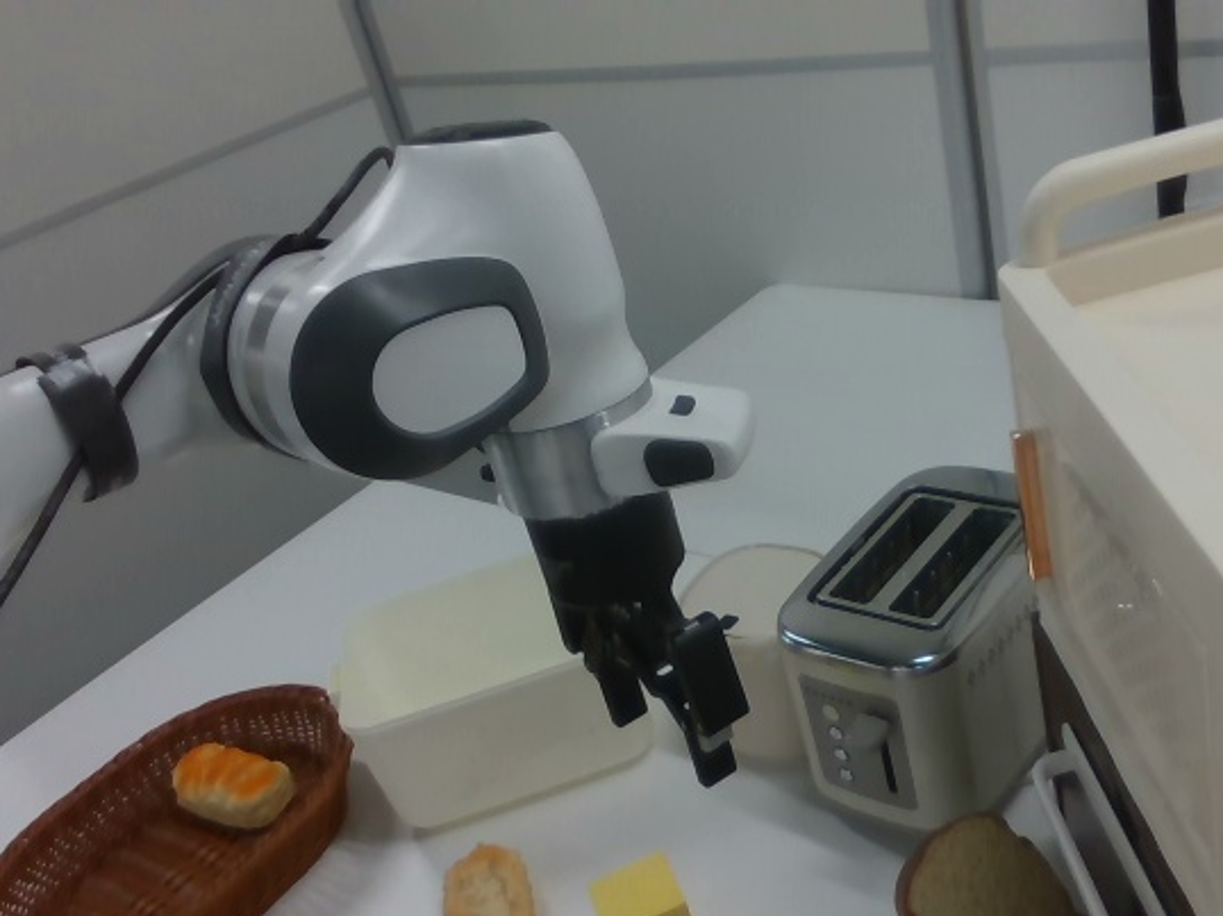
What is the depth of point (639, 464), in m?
0.650
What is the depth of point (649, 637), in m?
0.699
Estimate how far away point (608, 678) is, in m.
0.789
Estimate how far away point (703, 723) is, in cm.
69.0
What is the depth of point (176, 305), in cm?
63.7
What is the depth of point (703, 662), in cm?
69.0
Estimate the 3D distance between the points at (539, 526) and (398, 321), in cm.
15.9
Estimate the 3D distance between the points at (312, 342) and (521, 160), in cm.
12.2
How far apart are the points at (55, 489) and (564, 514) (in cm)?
22.5
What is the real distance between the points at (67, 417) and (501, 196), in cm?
20.9
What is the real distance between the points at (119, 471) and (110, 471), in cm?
0.5
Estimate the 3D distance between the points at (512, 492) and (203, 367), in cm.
15.1
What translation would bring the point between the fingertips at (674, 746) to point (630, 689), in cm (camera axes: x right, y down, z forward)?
-2.6, -2.9, 2.8
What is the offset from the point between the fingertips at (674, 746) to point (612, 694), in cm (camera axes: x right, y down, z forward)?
-3.6, -2.7, 2.1
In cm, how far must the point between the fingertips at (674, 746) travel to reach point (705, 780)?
5.1
